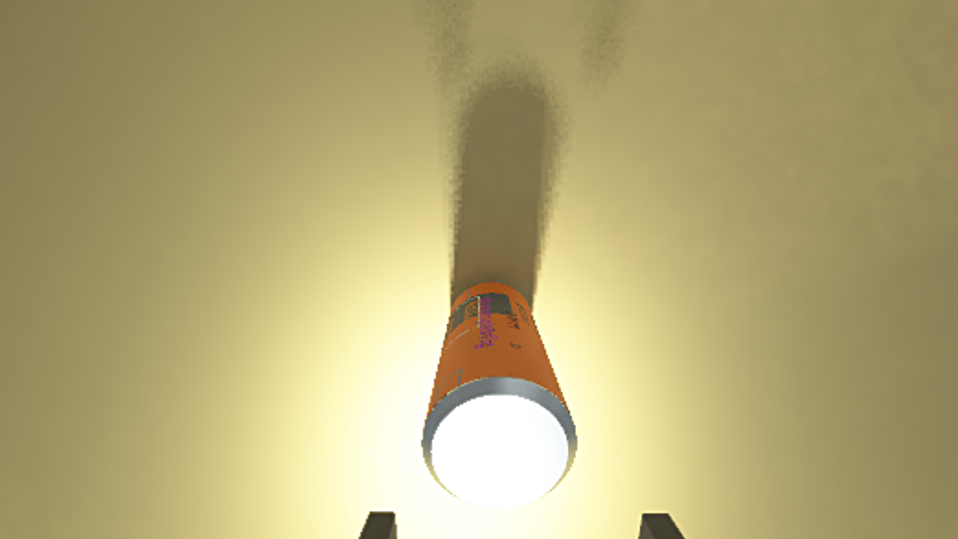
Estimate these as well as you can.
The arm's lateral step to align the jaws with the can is 4 mm to the left.
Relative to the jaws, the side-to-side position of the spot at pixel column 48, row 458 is 332 mm to the left.
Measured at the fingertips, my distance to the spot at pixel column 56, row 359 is 341 mm.
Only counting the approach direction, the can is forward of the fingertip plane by 31 mm.
